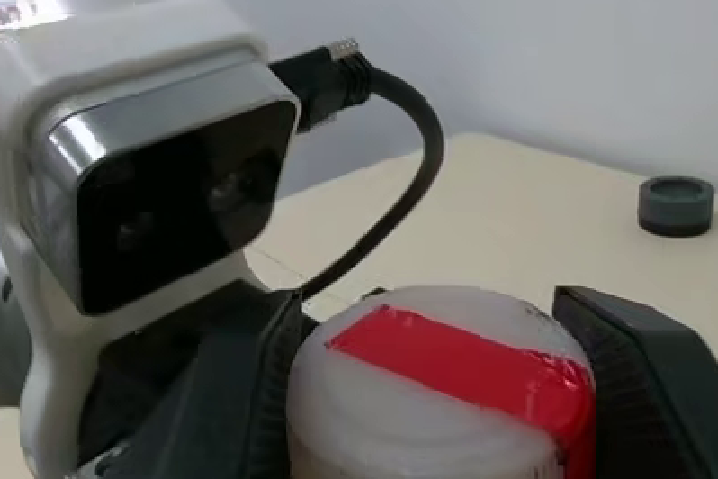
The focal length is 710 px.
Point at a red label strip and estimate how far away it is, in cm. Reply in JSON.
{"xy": [542, 389], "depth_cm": 7.7}
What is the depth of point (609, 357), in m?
0.08
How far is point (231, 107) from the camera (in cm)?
11.9
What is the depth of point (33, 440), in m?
0.16
